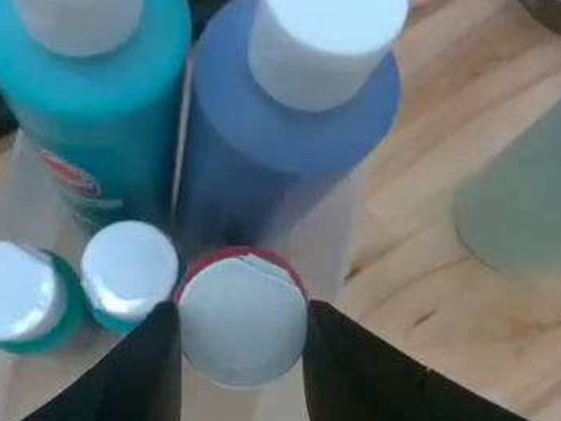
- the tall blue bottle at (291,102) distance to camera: 113 millimeters
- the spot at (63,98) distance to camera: 111 millimeters
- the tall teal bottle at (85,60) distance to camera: 112 millimeters
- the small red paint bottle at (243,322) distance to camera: 104 millimeters
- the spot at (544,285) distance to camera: 280 millimeters
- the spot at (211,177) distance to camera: 140 millimeters
